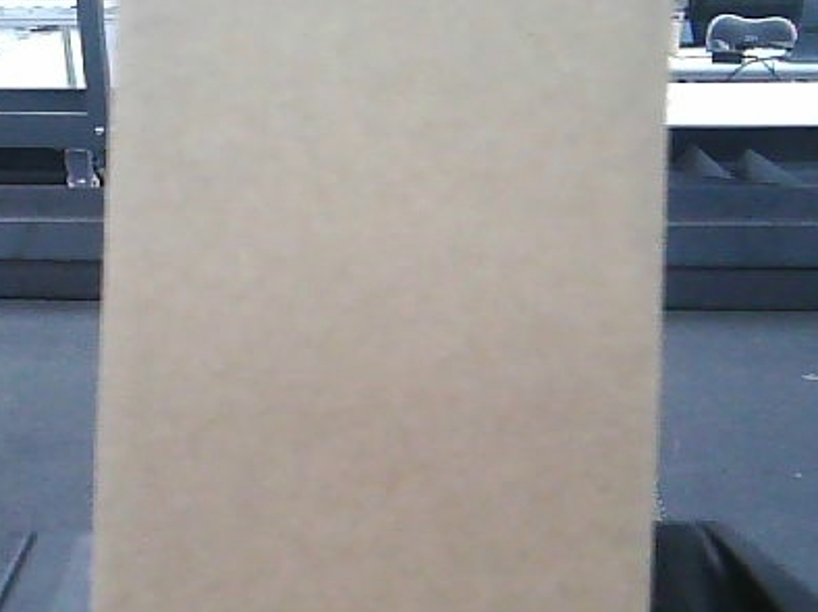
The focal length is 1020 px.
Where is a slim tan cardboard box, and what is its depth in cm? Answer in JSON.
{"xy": [378, 399], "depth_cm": 8.7}
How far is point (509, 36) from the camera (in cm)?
8.6
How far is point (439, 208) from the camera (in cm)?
8.7
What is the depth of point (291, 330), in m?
0.09
